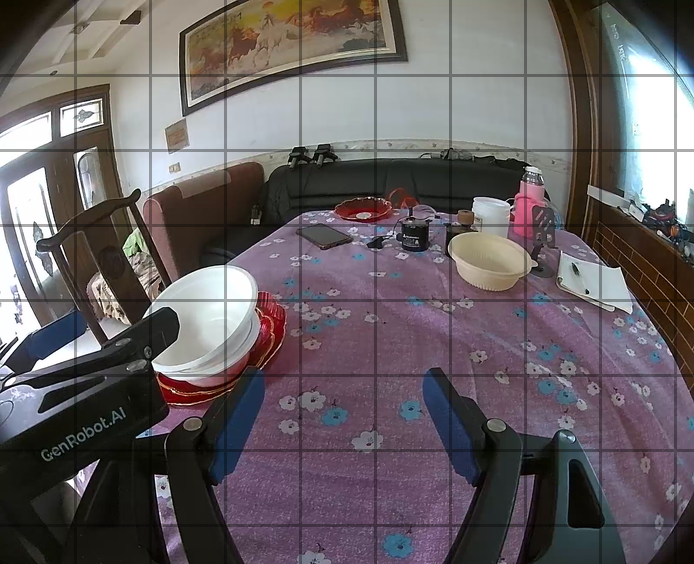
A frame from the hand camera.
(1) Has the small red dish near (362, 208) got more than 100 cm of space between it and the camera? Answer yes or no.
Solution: no
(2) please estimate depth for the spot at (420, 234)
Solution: about 51 cm
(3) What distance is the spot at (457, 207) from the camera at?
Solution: about 139 cm
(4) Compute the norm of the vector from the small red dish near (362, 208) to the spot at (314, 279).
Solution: about 41 cm
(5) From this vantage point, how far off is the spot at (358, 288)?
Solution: about 42 cm
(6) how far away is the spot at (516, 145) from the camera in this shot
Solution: about 128 cm
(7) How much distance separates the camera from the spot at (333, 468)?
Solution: about 19 cm
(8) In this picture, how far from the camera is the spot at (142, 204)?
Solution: about 229 cm
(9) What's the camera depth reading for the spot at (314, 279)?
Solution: about 45 cm
